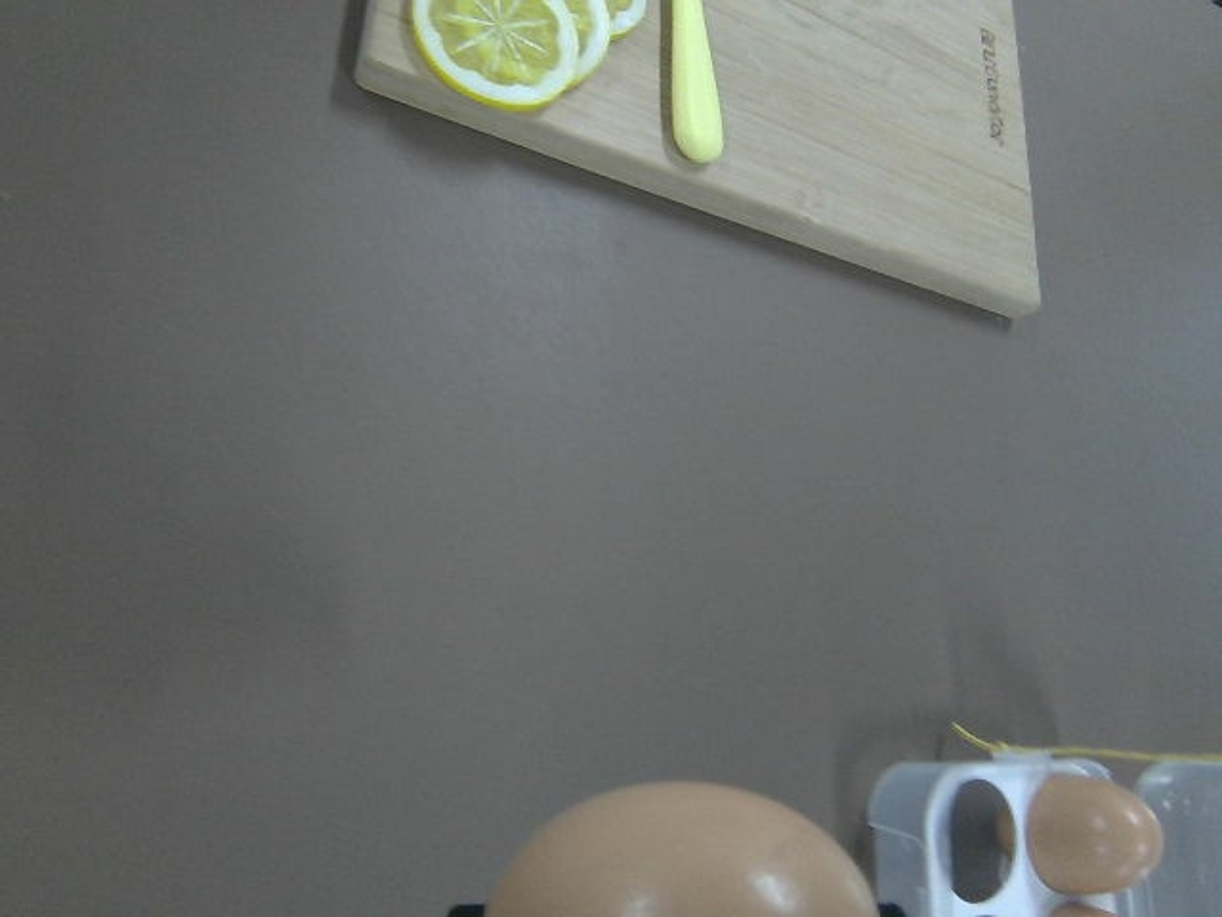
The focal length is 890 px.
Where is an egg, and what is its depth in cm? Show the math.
Location: (652, 849)
Edge pixels: (524, 849), (841, 849)
Size in the image = 841 - 524 = 317 px
Real size ≈ 5.4 cm
Depth = focal length · real size / size in the image = 890 · 5.4 / 317 = 15.2 cm
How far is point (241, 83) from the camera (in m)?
0.286
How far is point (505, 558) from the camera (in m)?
0.291
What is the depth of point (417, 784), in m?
0.262
